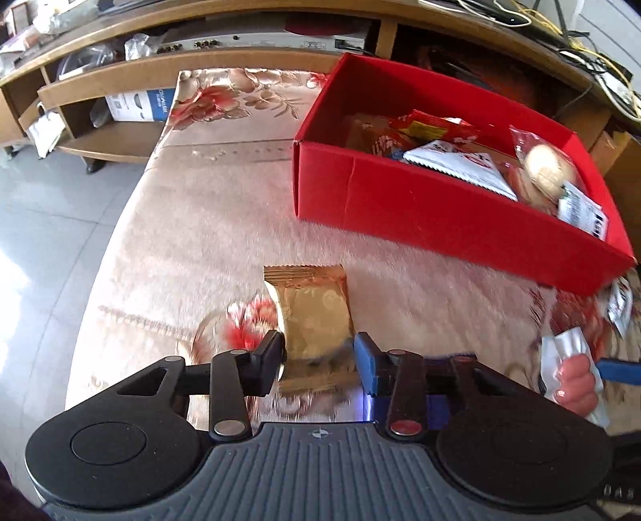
Input: Is the gap between the camera and point (489, 139) smaller than 20 cm? Write 1 for yes and 0 for no.
Output: 0
Input: how far between point (166, 256) and point (417, 166)
Output: roughly 18.0 cm
Input: I'd like the distance from the camera to point (166, 401).
Output: roughly 6.6 cm
